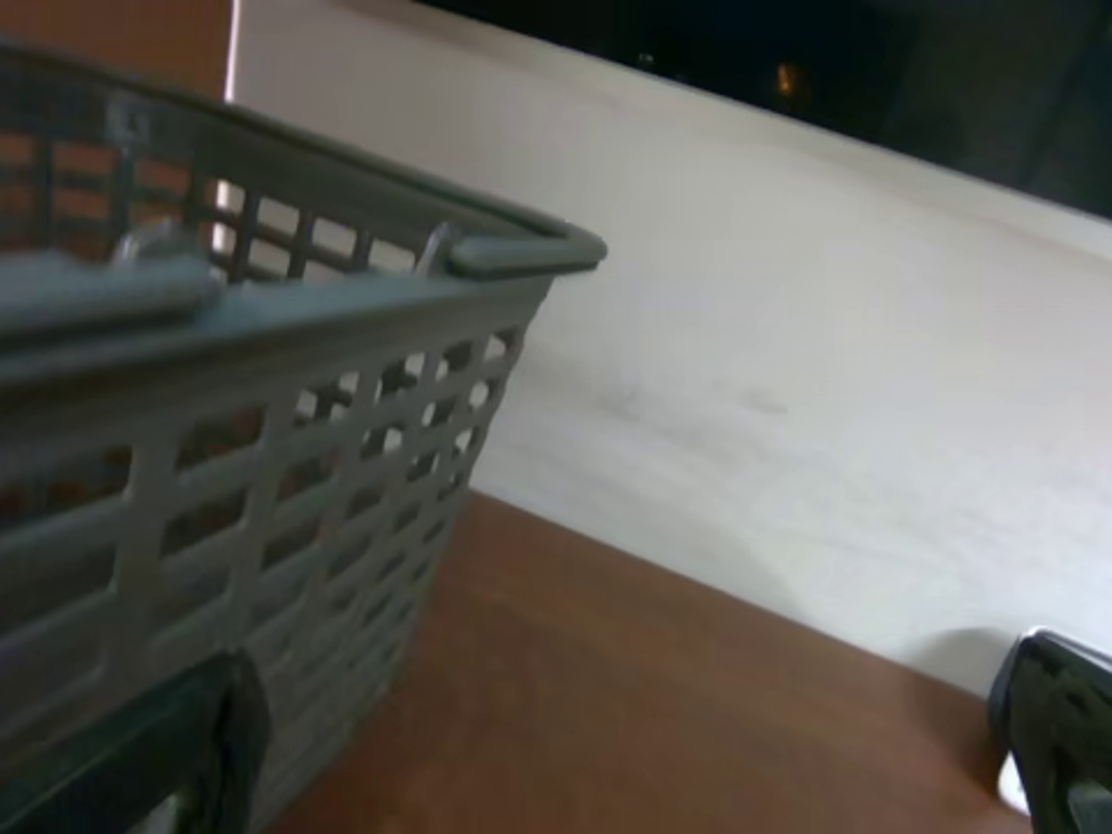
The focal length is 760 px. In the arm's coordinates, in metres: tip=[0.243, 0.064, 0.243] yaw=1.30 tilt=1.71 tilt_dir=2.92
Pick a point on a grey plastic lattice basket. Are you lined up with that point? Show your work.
Grey plastic lattice basket: pixel (184, 471)
Going straight down, the gripper lands: below the picture
Offset right in the picture: about -0.093 m
Offset up in the picture: about 0.067 m
Picture right, in the arm's axes = (cos(yaw), sin(yaw)) = (cos(1.30), sin(1.30)) = (0.267, 0.964)
Picture up, in the arm's axes = (-sin(yaw), cos(yaw)) = (-0.964, 0.267)
Move = offset right * picture right + offset up * picture up = -0.093 * (0.267, 0.964) + 0.067 * (-0.964, 0.267) = (-0.089, -0.072) m
Goal = tip + move = (0.243, 0.064) + (-0.089, -0.072) = (0.154, -0.008) m
Distance to move = sqrt((-0.089)^2 + (-0.072)^2) = 0.114 m
Lined up (within 0.02 m)? 0.114 >= 0.02, so no
